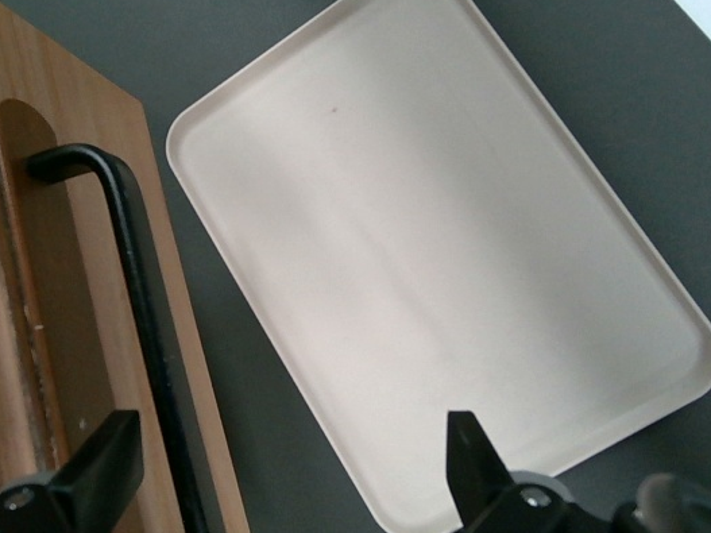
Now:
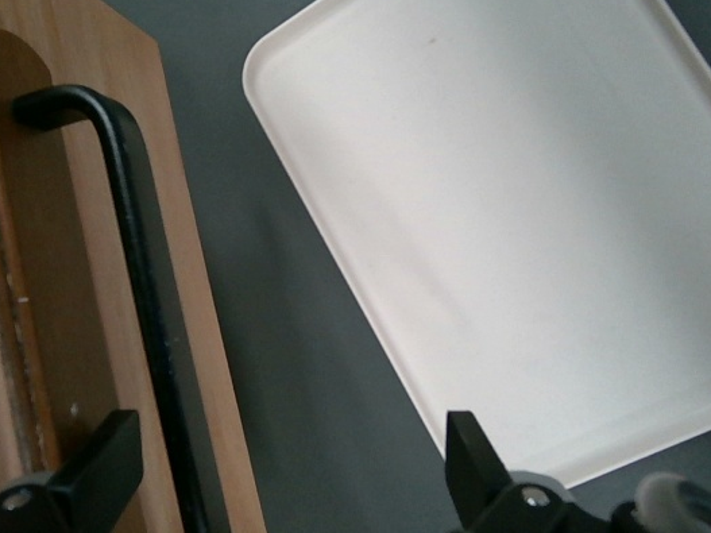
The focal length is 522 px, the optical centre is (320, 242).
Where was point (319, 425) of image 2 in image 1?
[247, 473]
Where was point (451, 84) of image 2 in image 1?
[353, 148]
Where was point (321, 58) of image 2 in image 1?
[237, 128]
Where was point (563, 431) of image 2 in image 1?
hidden
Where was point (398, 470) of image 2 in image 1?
[324, 512]
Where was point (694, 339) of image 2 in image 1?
[580, 370]
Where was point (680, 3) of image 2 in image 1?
[542, 74]
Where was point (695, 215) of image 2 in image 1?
[571, 257]
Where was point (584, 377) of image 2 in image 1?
[487, 411]
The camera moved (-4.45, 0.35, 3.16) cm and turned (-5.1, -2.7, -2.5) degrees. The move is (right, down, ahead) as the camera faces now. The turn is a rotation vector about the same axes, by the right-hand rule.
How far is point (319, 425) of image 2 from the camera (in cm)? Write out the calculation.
Match in image 1: (247, 473)
Lens distortion: small
Without the rotation = (247, 473) rotated by (5.1, 2.7, 2.5) degrees = (265, 416)
Shift in x = 265 - 319 = -54 px
Pixels from centre = 265 - 320 = -55 px
Depth = (focal length * move right - pixels from centre * move ahead) / shift = (522 * (-4.45) - (-55) * 3.16) / (-54) = (-2322.9 - (-173.8)) / (-54) = -2149.1 / (-54) = 39.8 cm
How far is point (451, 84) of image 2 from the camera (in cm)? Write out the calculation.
Match in image 1: (353, 148)
Lens distortion: small
Without the rotation = (353, 148) rotated by (5.1, 2.7, 2.5) degrees = (384, 101)
Shift in x = 384 - 451 = -67 px
Pixels from centre = 384 - 320 = 64 px
Depth = (focal length * move right - pixels from centre * move ahead) / shift = (522 * (-4.45) - 64 * 3.16) / (-67) = (-2322.9 - 202.24) / (-67) = -2525.14 / (-67) = 37.7 cm
